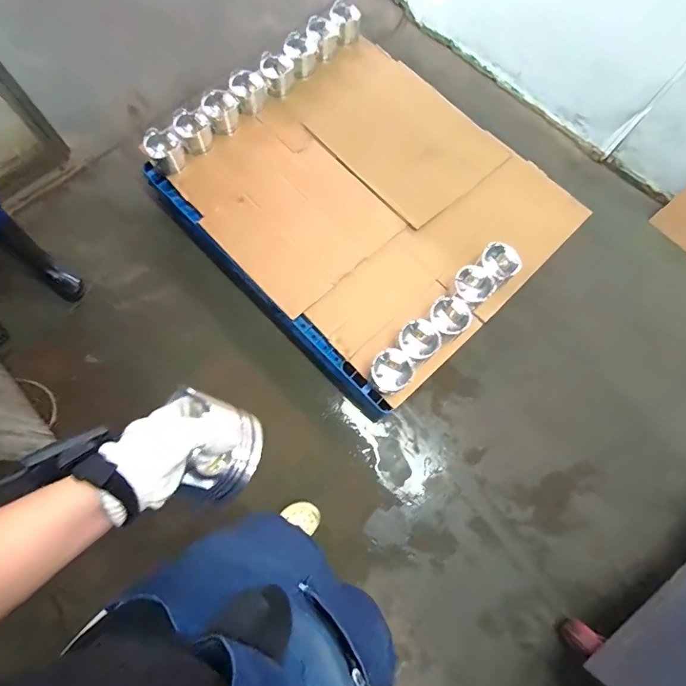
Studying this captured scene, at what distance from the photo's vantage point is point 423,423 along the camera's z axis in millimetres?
1314

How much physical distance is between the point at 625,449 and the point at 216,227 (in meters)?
1.428

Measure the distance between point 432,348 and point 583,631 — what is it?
821mm

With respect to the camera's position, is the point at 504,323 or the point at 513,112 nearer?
the point at 504,323

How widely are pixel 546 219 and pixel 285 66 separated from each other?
101.9 centimetres

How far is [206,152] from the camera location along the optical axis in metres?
1.345

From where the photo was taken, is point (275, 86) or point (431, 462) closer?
point (431, 462)

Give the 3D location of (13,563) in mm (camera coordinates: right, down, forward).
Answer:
(-251, 168, 322)

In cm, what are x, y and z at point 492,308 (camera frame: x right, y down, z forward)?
(46.6, -10.8, 130.2)

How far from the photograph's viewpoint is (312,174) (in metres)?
1.341

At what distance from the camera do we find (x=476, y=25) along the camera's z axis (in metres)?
1.766

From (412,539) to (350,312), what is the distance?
27.05 inches

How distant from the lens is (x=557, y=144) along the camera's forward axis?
5.286 ft

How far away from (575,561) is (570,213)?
1065 mm

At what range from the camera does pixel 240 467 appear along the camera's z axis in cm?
48.0

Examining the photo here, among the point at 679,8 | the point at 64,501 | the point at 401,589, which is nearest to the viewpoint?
the point at 64,501

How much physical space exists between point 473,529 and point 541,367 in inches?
22.89

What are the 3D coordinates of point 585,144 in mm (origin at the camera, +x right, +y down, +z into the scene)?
(954, -783, 1633)

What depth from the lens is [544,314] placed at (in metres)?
1.417

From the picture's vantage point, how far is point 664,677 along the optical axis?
882 millimetres

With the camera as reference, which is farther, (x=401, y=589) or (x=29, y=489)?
(x=401, y=589)

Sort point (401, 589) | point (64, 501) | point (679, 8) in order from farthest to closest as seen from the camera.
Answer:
point (679, 8), point (401, 589), point (64, 501)

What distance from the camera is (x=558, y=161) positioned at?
160.4 centimetres
